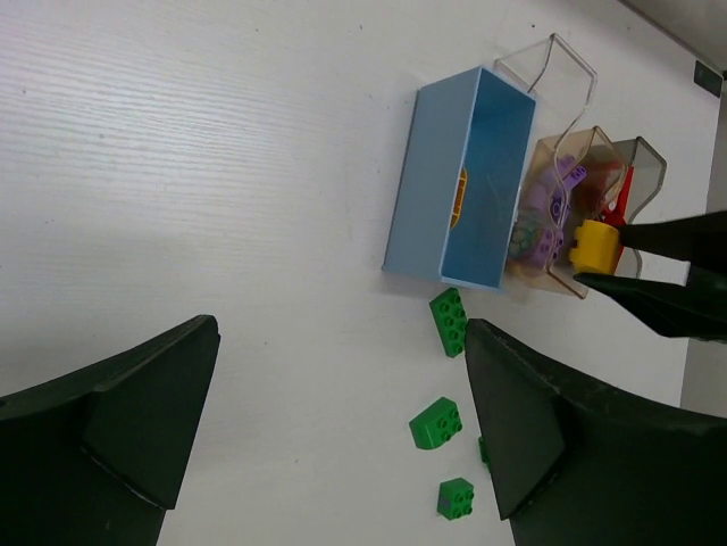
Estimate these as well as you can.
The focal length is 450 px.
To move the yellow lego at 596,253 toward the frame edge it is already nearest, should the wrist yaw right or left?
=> left
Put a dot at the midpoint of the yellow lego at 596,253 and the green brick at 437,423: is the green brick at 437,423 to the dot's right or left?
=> left
